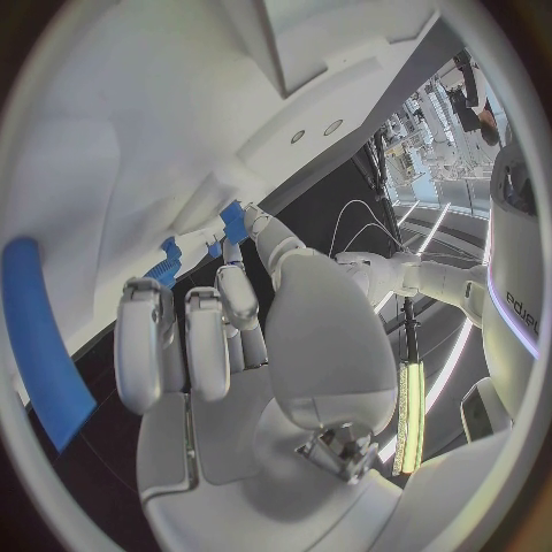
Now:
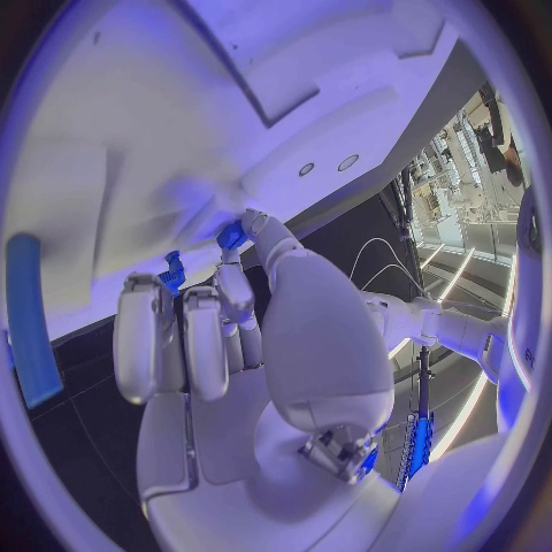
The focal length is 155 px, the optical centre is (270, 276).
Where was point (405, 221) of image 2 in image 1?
[380, 182]
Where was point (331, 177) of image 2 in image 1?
[317, 142]
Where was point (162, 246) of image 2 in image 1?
[159, 233]
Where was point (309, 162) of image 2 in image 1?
[301, 130]
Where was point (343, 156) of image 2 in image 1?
[329, 122]
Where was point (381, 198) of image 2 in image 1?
[354, 161]
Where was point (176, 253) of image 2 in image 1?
[172, 239]
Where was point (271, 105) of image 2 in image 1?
[294, 78]
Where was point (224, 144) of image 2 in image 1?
[228, 116]
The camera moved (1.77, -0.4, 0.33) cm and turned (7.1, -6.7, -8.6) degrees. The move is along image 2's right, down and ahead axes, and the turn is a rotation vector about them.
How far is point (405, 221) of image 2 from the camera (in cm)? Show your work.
In image 1: (380, 182)
Lens distortion: too large to triangulate
Estimated depth ≈ 47.9 cm
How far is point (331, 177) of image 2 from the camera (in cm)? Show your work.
In image 1: (317, 142)
Lens distortion: too large to triangulate
Estimated depth ≈ 14.2 cm
